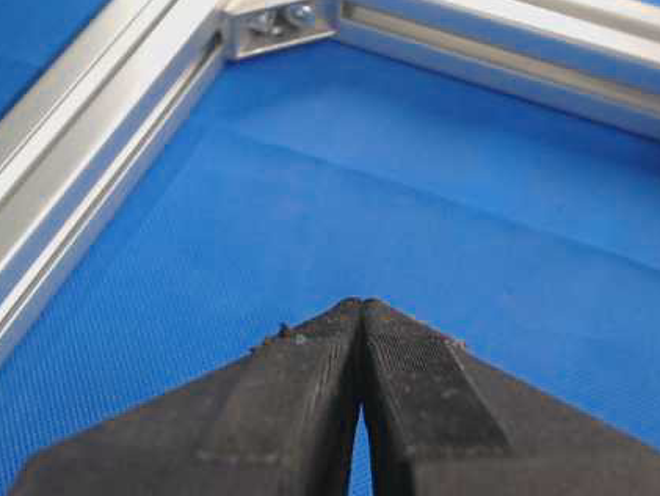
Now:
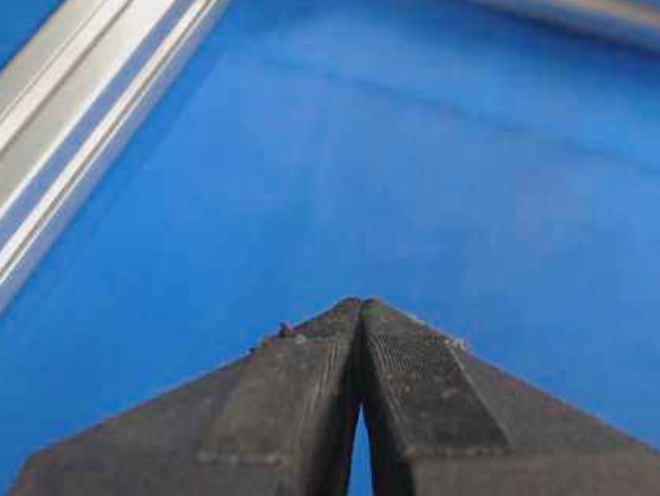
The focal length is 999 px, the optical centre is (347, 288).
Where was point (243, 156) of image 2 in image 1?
[224, 244]
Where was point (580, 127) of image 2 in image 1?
[576, 219]
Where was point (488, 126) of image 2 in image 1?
[480, 216]
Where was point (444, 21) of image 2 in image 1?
[437, 101]
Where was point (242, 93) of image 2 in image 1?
[225, 176]
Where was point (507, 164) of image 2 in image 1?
[499, 257]
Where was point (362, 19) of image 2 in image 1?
[353, 98]
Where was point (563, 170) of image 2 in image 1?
[557, 265]
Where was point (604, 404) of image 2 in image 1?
out of view
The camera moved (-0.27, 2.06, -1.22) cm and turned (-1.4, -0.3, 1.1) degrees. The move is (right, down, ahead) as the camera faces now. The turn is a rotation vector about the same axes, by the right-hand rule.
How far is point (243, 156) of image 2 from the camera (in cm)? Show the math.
In image 1: (224, 244)
Lens distortion: small
Corrected for the turn = (224, 244) rotated by (1.4, 0.3, -1.1) degrees = (228, 222)
Disparity in y = 222 - 156 = 66 px
Pixels from centre = 222 - 288 = -66 px
Depth = (focal length * move down - pixels from centre * move ahead) / disparity = (999 * 2.06 - (-66) * (-1.22)) / 66 = (2057.94 - 80.52) / 66 = 1977.42 / 66 = 30.0 cm
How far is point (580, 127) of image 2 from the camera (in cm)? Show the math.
In image 1: (576, 219)
Lens distortion: small
Corrected for the turn = (576, 219) rotated by (1.4, 0.3, -1.1) degrees = (580, 190)
Disparity in y = 190 - 127 = 63 px
Pixels from centre = 190 - 288 = -98 px
Depth = (focal length * move down - pixels from centre * move ahead) / disparity = (999 * 2.06 - (-98) * (-1.22)) / 63 = (2057.94 - 119.56) / 63 = 1938.38 / 63 = 30.8 cm
